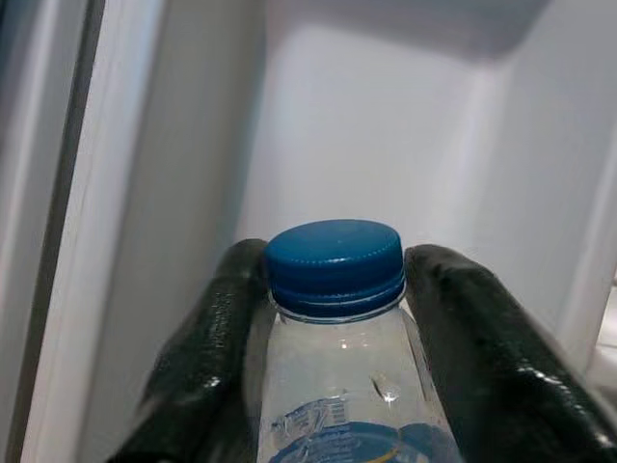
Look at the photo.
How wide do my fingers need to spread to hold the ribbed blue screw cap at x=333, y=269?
approx. 2.8 centimeters
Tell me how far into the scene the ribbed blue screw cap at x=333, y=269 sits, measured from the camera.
approx. 7.4 centimeters
